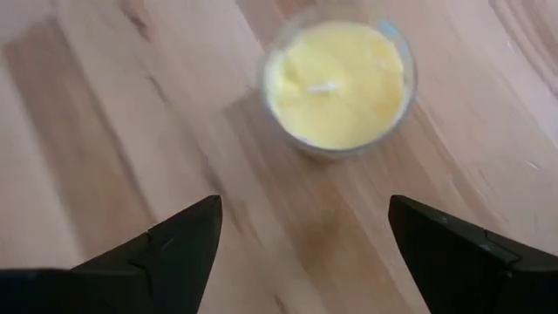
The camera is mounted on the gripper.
The yellow candle at (336, 85) has a depth from the camera of 100 mm.
From the viewpoint of this photo, the spot at (217, 199) is 102 mm away.
For the spot at (441, 60) versus the spot at (155, 228), the deeper object is the spot at (441, 60).
The offset in depth of the spot at (48, 19) relative to the spot at (391, 287) is 37 mm.
The Euclidean distance from the spot at (391, 287) to the yellow candle at (336, 85) measures 90 mm.
